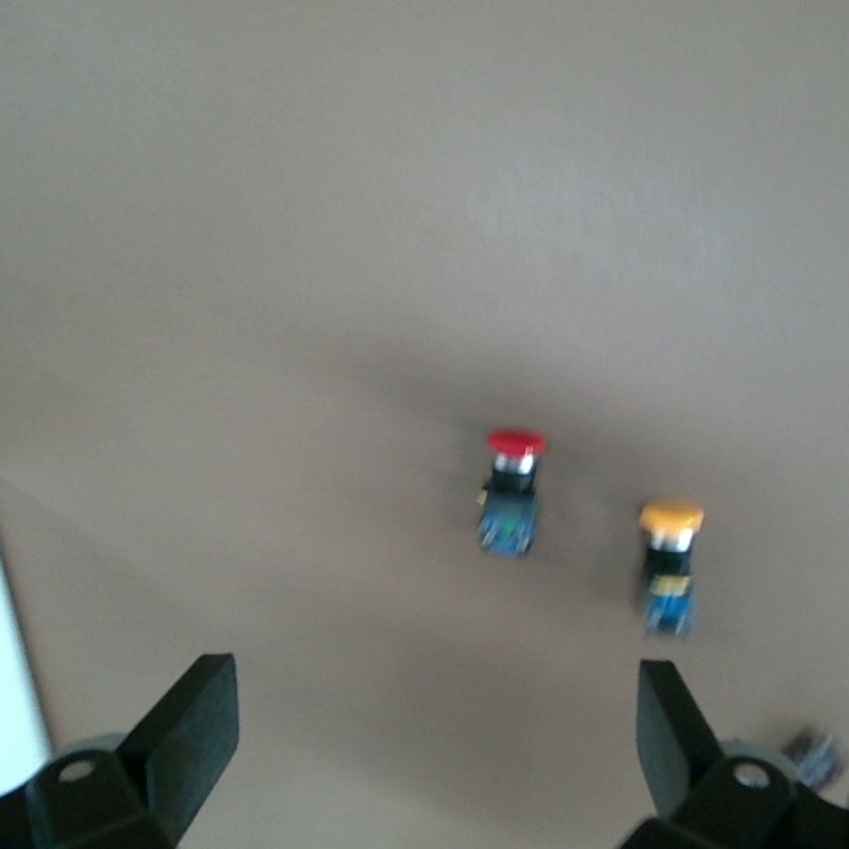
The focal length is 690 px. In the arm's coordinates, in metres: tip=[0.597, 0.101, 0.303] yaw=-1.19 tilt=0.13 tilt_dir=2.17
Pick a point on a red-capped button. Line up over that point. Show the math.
Red-capped button: pixel (513, 443)
Going straight down, the gripper lands at: (521, 459)
Gap right in the picture ≈ -0.004 m
Gap up in the picture ≈ 0.010 m
Picture right, in the arm's axes = (cos(yaw), sin(yaw)) = (cos(-1.19), sin(-1.19)) = (0.372, -0.928)
Picture up, in the arm's axes = (-sin(yaw), cos(yaw)) = (0.928, 0.372)
Move = gap right × picture right + gap up × picture up = -0.004 × (0.372, -0.928) + 0.010 × (0.928, 0.372) = (0.008, 0.007) m
Target = tip + move = (0.597, 0.101) + (0.008, 0.007) = (0.605, 0.108) m
Length of the move = √(0.008² + 0.007²) = 0.011 m
Lined up before moving (within 0.02 m)? 0.011 < 0.02, so yes
